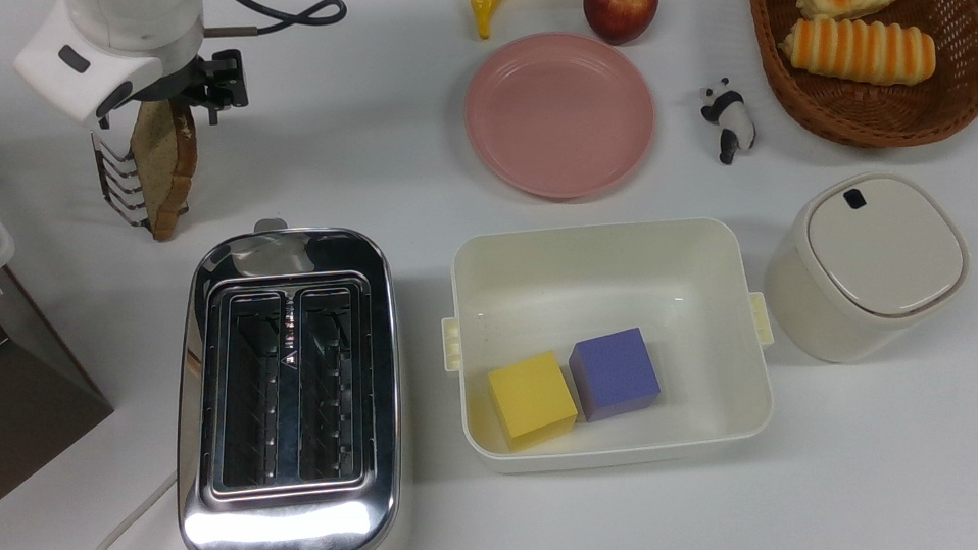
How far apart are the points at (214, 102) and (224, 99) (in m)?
0.011
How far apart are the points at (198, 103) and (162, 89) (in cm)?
7.8
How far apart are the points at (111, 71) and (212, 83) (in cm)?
17.8
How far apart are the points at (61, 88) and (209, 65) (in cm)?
14.9
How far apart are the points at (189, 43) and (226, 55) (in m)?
0.109
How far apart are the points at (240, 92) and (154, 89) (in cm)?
9.4
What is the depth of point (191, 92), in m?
0.755
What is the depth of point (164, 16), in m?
0.587
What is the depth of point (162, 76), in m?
0.668
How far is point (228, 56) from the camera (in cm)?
74.4
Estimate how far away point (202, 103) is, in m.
0.767
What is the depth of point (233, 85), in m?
0.753
